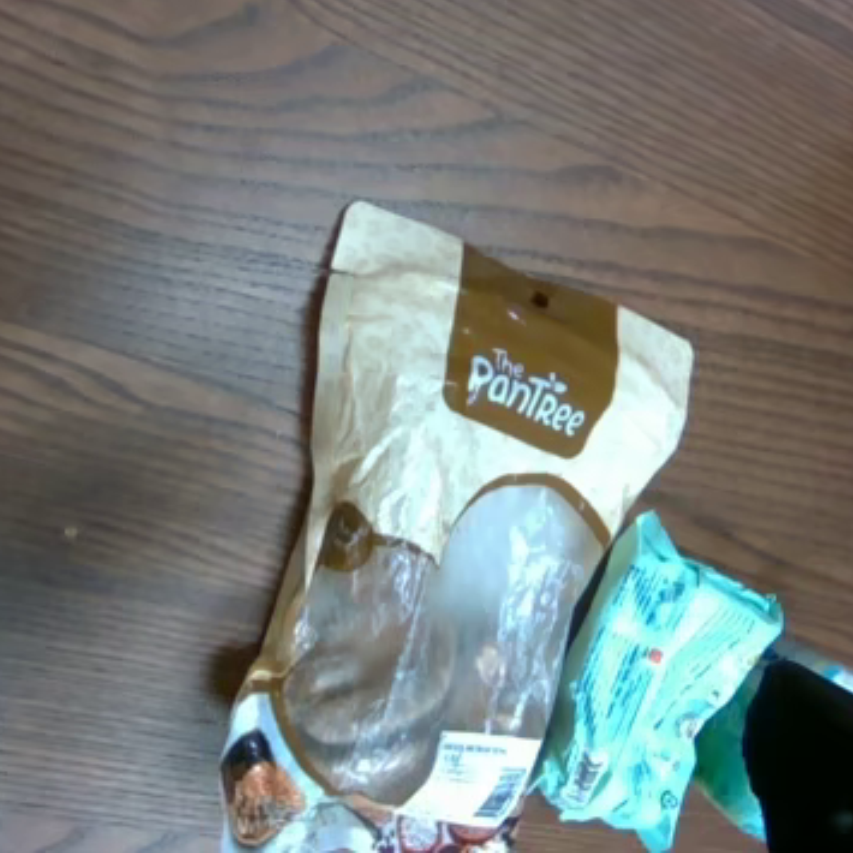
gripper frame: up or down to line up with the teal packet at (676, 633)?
Move the gripper down.
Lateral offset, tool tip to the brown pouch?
From here, 49 millimeters right.
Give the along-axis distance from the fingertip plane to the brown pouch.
Still 171 millimeters.
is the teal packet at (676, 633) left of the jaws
no
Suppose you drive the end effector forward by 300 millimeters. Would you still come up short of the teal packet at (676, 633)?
no
